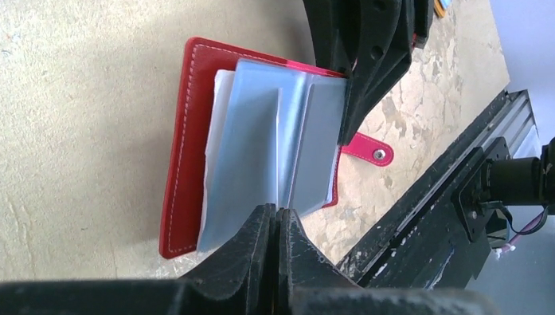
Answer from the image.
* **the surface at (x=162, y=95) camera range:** 20 cm
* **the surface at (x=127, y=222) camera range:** 18 cm
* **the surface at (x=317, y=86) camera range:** 20 cm
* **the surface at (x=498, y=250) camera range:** 46 cm
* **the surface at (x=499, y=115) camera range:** 55 cm
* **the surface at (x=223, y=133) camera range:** 15 cm
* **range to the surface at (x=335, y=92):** 22 cm
